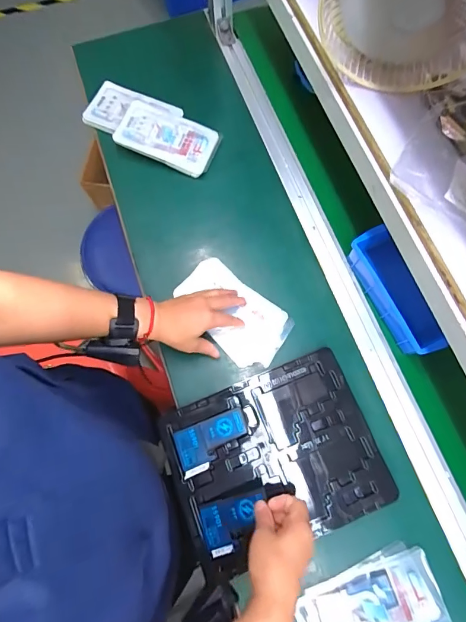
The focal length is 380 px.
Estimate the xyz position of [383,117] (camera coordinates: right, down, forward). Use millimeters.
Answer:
(196, -252, 473)

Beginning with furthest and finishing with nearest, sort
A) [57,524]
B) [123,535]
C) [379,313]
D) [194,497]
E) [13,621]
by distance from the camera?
[379,313], [194,497], [123,535], [57,524], [13,621]

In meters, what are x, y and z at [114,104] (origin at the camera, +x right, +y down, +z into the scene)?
(-0.228, -0.398, 0.708)

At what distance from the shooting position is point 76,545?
10.06 inches

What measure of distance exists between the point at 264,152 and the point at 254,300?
0.936 ft

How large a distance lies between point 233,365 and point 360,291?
249 mm

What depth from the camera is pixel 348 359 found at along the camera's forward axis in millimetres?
639

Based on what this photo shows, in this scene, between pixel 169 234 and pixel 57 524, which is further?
pixel 169 234

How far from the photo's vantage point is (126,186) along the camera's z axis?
2.355 feet

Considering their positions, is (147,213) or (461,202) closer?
(461,202)

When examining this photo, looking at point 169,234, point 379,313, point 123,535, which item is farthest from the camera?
point 169,234

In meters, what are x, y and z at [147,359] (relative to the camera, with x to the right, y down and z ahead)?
(-0.238, 0.130, 1.078)

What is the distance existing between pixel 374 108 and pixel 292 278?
0.29 metres

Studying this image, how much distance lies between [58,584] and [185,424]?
330mm

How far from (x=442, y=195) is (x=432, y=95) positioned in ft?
0.46

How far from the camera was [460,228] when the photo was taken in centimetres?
39.8

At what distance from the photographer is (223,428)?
55.9cm

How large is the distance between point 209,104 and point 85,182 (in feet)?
1.49

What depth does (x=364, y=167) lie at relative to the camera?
55.0 centimetres

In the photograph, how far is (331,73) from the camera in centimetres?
45.8

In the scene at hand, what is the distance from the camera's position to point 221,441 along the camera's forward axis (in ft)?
1.82

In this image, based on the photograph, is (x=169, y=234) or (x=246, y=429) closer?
(x=246, y=429)

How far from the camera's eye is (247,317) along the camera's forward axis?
0.62 m
